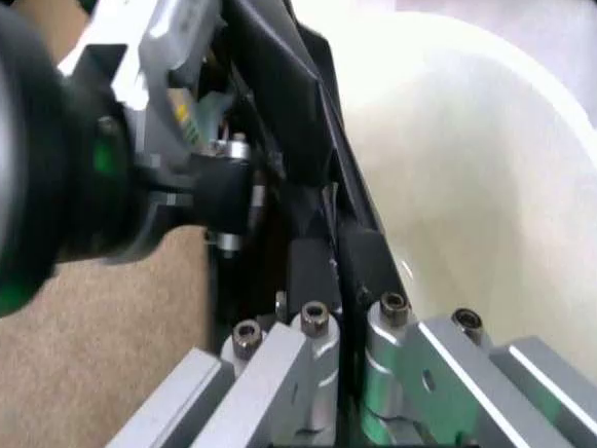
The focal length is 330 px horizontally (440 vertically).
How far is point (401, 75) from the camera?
10.91 inches

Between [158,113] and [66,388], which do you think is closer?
[158,113]

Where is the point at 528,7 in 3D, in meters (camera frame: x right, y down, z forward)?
(0.261, -0.184, 0.376)

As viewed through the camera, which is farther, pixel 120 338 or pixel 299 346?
pixel 120 338

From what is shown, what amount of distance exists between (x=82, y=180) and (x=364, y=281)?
8.9 cm

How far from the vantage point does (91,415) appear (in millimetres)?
418

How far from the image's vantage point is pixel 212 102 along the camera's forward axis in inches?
6.57

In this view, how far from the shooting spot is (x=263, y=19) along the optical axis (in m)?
0.14

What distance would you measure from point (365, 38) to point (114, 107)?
20.2cm

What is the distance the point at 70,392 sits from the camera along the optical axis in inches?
16.80

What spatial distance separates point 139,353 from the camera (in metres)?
0.45

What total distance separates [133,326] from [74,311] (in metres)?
0.09

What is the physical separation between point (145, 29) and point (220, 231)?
0.224ft

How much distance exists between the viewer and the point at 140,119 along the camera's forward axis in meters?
0.12

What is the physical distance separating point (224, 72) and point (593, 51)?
0.43m

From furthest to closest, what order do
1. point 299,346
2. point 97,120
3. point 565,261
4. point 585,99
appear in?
point 585,99, point 565,261, point 97,120, point 299,346

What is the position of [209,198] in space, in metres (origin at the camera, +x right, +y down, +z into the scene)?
(-0.037, -0.008, 0.139)

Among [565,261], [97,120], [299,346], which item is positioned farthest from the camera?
[565,261]

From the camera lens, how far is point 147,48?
0.13m

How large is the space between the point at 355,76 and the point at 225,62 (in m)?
0.15

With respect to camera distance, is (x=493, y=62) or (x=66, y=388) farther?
(x=66, y=388)

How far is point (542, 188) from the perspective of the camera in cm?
25.9

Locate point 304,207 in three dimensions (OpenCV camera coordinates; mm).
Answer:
(3, -5, 139)
